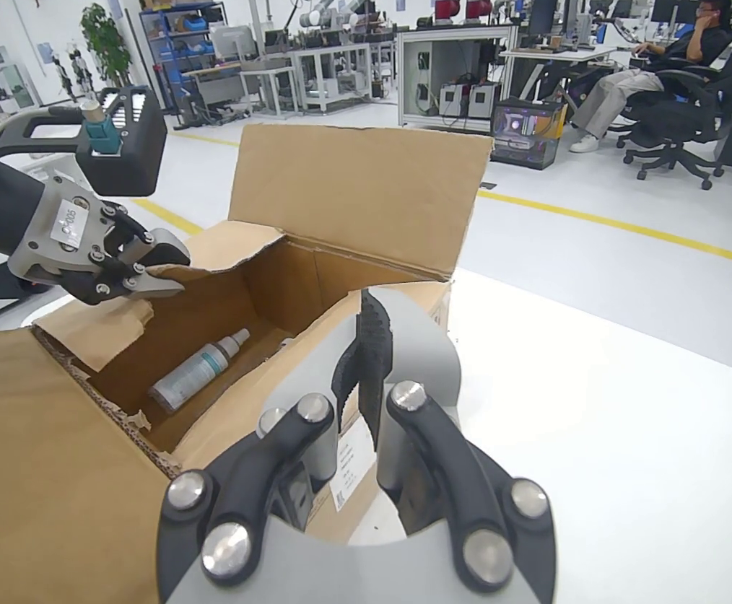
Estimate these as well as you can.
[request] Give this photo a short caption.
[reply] Robot grippers at an open cardboard box in a lab
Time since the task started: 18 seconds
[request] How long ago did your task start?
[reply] The task started 18 seconds ago.
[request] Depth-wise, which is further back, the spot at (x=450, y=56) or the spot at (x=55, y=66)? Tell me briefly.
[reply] The spot at (x=55, y=66) is deeper.
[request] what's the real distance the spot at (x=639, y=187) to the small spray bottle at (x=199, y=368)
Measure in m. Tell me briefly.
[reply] Roughly 2.85 m.
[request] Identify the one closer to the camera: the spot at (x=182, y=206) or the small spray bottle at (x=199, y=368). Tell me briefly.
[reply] Should be the small spray bottle at (x=199, y=368).
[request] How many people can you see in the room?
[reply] There is one person in view.
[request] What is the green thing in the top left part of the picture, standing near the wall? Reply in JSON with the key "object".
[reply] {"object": "potted plant"}
